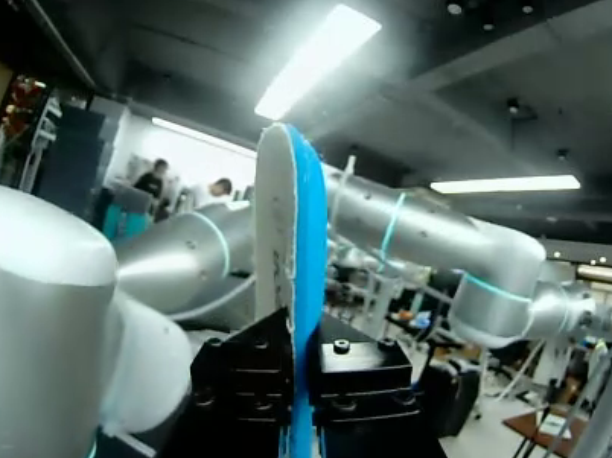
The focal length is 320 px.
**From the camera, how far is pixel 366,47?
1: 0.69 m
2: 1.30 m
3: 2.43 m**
3

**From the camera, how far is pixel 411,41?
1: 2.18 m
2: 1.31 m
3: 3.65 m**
1

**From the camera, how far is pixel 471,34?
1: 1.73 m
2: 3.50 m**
1

